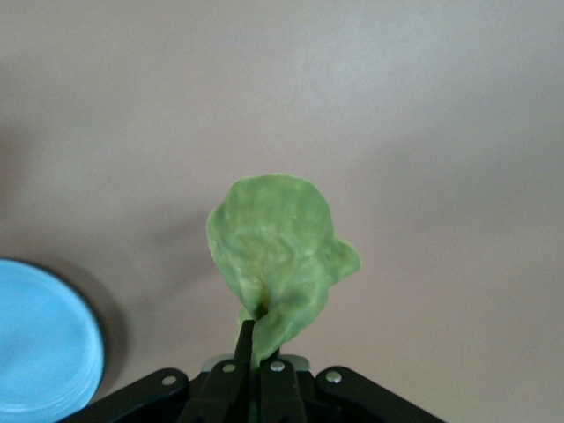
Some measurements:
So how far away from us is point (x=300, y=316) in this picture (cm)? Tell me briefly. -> I'd estimate 15.6cm.
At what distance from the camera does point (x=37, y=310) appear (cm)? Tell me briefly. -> Roughly 34.9cm.
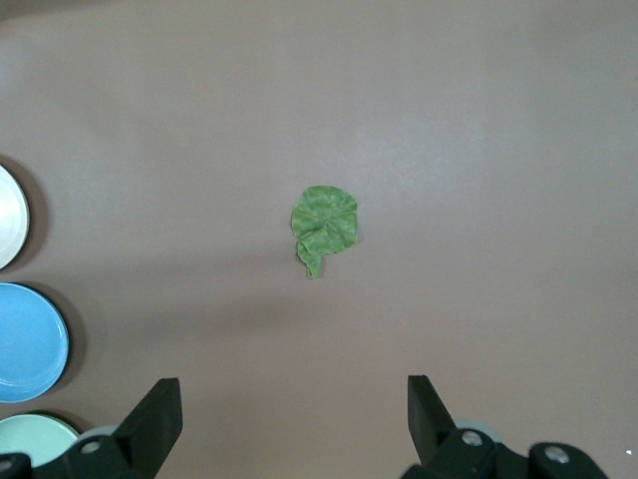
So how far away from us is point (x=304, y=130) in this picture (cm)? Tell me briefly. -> I'd estimate 60.0cm.
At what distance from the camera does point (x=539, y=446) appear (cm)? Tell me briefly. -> Roughly 9.8cm.
